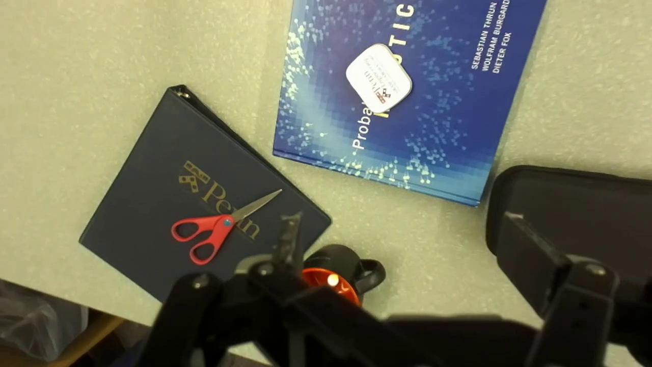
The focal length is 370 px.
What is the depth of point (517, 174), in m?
0.363
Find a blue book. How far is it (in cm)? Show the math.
Position in the image: (419, 148)
Edge pixels: (287, 48), (510, 103)
Size in pixels = sqrt((510 - 287)**2 + (103 - 48)**2) = 230 px
Physical size ~ 23.4 cm
Distance from the camera = focal length * physical size / size in pixels = 370 * 23.4 / 230 = 37.6 cm
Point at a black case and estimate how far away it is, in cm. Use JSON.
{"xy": [191, 156], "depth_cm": 47.2}
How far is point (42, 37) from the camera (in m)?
0.514
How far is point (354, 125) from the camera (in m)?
0.402
